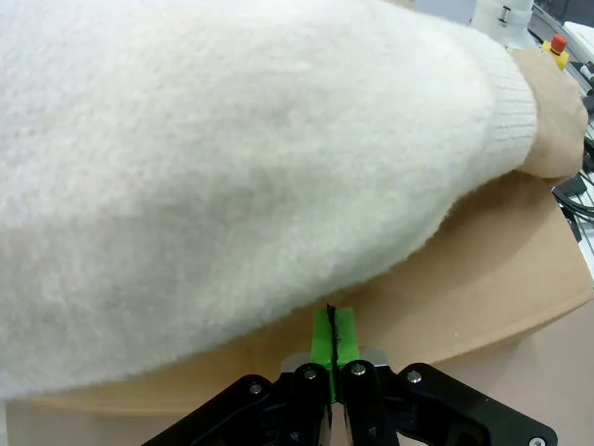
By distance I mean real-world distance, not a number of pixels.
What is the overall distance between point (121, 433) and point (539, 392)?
1.135ft

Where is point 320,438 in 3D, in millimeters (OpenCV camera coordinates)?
(6, 52, 75)

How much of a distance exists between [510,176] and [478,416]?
18.1cm

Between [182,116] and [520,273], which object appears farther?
[520,273]

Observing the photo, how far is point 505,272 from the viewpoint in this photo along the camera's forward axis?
0.17 m

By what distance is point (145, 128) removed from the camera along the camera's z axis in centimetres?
6.5

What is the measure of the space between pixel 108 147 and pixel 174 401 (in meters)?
0.14

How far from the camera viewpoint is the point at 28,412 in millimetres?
232

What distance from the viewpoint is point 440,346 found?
0.16 m

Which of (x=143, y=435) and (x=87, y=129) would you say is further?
(x=143, y=435)

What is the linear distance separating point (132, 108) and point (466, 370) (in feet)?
0.92

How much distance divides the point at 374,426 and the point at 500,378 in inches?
9.02

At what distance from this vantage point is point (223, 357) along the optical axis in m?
0.16

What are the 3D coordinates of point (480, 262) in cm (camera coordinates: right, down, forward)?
(10.2, 2.2, 17.8)

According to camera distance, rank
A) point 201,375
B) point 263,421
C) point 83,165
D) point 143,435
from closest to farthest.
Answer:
point 83,165 < point 263,421 < point 201,375 < point 143,435

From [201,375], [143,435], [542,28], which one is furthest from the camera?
[542,28]

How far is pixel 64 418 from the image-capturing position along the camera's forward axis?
232 millimetres

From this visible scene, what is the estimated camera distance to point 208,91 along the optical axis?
69mm

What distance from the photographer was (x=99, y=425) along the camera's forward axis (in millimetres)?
231

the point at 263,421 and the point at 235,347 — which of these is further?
the point at 235,347

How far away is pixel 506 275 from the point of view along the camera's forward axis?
17.2 centimetres

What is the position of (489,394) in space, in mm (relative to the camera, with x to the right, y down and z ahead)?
(152, 135, 228)

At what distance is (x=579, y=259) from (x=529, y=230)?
0.04m
